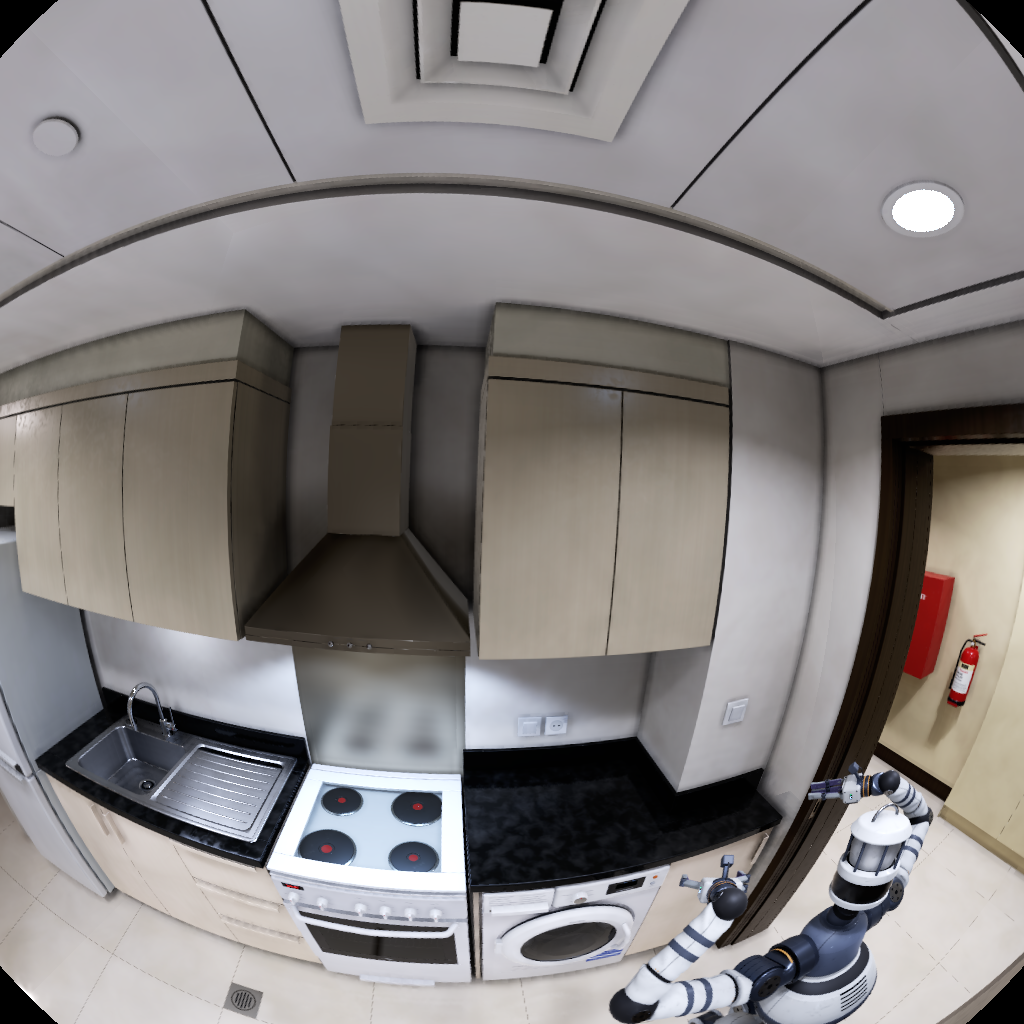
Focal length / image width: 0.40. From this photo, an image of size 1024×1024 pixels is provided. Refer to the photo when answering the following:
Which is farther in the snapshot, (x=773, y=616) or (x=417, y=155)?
(x=773, y=616)

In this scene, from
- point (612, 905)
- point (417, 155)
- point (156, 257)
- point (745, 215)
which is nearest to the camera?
point (417, 155)

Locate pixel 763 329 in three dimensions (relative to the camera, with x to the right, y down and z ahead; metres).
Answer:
(0.655, -0.475, 0.863)

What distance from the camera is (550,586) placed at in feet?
3.164

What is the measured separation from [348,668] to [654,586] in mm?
1040

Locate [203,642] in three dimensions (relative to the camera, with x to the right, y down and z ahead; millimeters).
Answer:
(-1178, 498, 1214)

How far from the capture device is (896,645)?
81.4 cm

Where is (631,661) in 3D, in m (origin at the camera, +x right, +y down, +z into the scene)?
(0.443, 0.555, 1.420)

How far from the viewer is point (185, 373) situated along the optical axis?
806 mm

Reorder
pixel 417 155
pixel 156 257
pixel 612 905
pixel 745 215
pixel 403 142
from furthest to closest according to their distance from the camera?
pixel 612 905 → pixel 156 257 → pixel 745 215 → pixel 417 155 → pixel 403 142

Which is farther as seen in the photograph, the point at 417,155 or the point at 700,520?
the point at 700,520

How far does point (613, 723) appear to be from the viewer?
143.5 cm

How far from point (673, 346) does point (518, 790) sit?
1524 millimetres

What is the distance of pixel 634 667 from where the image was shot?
4.671ft

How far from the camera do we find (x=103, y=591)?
0.803 meters

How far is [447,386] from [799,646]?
1.454m

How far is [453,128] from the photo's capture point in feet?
1.141

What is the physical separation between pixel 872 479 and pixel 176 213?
170.4 cm

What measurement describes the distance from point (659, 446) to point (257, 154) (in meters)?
1.009

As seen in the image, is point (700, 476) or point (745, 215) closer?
point (745, 215)

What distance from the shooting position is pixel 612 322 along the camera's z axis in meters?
0.945

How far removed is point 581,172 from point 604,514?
2.389ft

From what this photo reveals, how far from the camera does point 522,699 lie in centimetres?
137.8
